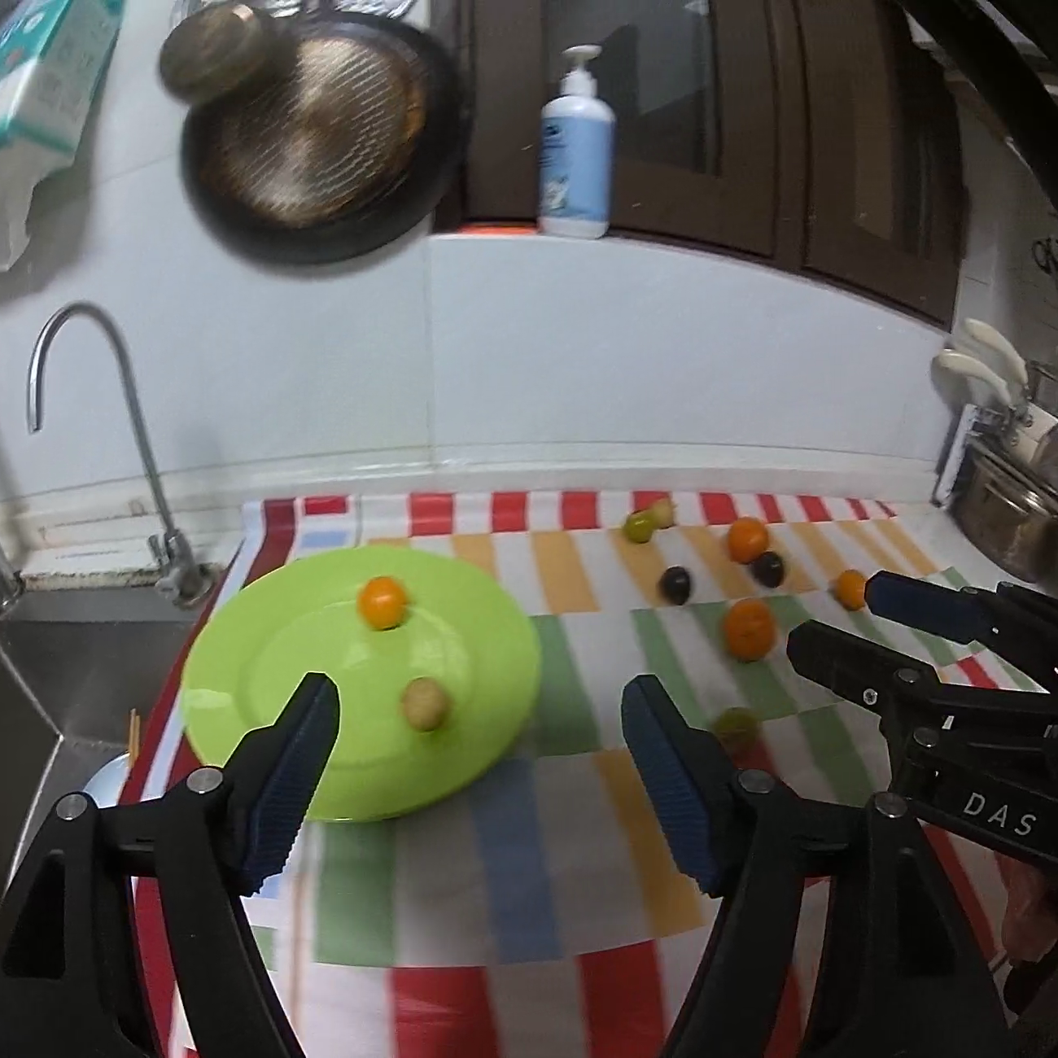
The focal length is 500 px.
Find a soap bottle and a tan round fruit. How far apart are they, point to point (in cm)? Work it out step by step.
Soap bottle: at (576, 155), depth: about 30.6 cm
Tan round fruit: at (423, 705), depth: about 25.5 cm
Gap across the image: about 41.7 cm
Depth gap = 30.6 - 25.5 = 5.1 cm
Straight-line distance = sqrt(gap across the image^2 + depth gap^2) = sqrt(41.7^2 + 5.1^2) = 42.0 cm
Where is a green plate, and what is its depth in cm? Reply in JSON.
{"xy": [291, 652], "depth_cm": 30.9}
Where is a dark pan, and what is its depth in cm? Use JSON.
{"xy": [316, 139], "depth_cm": 24.3}
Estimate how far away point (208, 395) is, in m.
0.39
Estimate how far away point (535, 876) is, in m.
0.20
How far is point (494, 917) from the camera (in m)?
0.18
